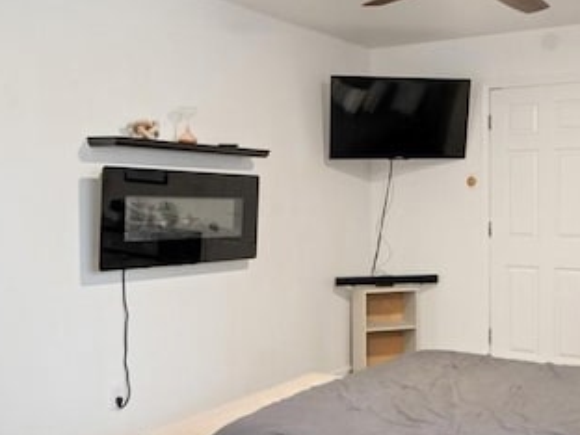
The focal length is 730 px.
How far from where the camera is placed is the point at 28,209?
3.48m

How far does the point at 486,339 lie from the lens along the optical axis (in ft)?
16.6

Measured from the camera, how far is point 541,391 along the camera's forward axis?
2545 mm

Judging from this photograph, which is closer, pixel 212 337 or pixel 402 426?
pixel 402 426

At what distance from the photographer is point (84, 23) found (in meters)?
3.72

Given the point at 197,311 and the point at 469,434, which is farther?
the point at 197,311

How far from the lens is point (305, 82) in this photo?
5.09 m

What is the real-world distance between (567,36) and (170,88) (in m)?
2.62

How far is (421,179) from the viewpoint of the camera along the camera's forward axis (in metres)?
5.41

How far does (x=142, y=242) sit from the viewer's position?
12.6ft

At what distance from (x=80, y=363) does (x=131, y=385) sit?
1.09 ft

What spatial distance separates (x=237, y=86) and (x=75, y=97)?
1124 mm

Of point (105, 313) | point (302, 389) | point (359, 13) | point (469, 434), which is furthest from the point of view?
point (359, 13)

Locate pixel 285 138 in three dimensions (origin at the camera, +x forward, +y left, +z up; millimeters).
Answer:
(4914, 19, 522)

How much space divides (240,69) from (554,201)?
224 centimetres

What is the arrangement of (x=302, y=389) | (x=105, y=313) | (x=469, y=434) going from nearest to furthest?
(x=469, y=434) → (x=302, y=389) → (x=105, y=313)

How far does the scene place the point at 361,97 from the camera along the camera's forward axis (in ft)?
16.6

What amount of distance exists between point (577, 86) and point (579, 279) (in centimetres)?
130

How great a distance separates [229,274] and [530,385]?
2265 mm

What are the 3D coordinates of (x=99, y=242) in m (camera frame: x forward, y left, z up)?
(3.68, 0.90, -0.12)

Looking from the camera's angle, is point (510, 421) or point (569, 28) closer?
point (510, 421)

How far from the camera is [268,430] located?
223cm

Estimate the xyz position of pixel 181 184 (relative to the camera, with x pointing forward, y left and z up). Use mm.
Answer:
(4011, 562, 170)
